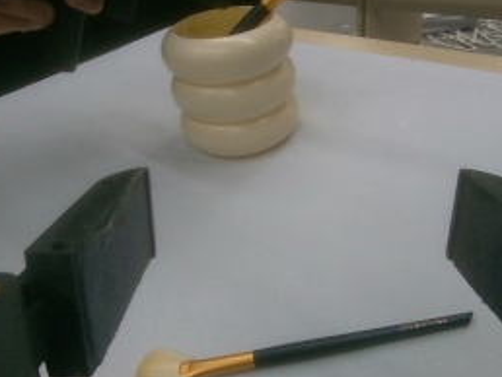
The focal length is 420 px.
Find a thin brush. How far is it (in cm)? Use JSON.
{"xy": [170, 372], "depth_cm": 19.6}
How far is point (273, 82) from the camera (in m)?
0.316
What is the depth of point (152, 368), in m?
0.199
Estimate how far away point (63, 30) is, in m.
0.311
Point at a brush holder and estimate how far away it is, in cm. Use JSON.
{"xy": [232, 70], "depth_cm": 29.8}
